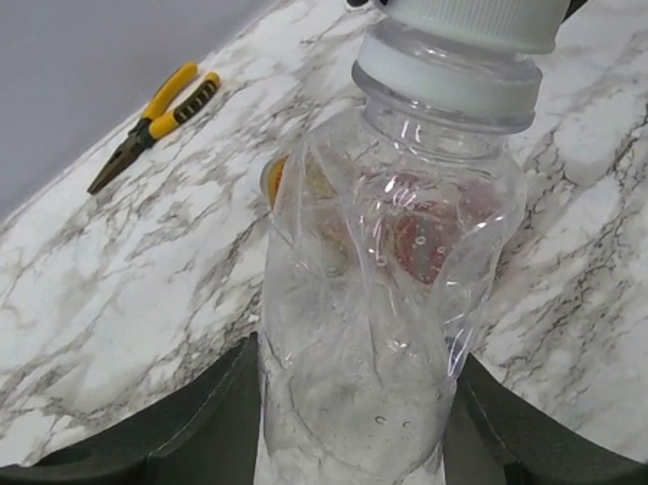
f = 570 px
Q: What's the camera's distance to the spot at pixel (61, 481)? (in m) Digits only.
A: 0.056
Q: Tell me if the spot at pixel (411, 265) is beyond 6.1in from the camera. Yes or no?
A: No
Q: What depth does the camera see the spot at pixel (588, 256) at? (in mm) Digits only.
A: 317
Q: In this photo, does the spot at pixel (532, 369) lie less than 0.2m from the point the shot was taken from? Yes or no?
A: No
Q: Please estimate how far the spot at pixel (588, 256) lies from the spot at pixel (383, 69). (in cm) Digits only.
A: 27.1
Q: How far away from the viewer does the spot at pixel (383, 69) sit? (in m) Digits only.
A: 0.091
